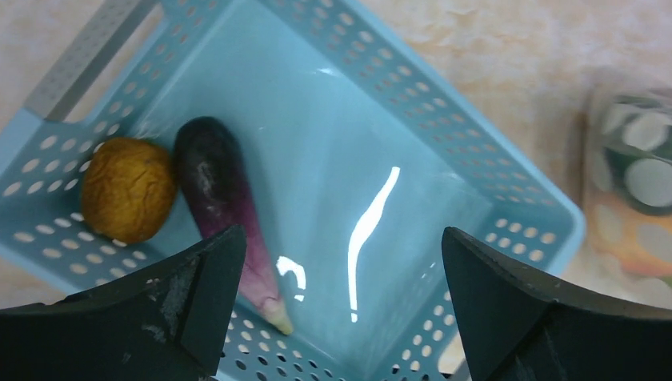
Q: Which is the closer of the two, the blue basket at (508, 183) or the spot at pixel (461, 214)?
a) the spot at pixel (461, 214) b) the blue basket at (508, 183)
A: b)
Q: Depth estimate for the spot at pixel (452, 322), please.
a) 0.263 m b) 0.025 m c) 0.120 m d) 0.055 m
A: a)
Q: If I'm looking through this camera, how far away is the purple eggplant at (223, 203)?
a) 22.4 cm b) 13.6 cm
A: a)
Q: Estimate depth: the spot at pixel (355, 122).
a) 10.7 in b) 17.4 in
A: a)
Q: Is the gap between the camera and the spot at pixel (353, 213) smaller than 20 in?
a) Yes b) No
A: a)
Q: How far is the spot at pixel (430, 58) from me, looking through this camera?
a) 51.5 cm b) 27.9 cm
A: b)
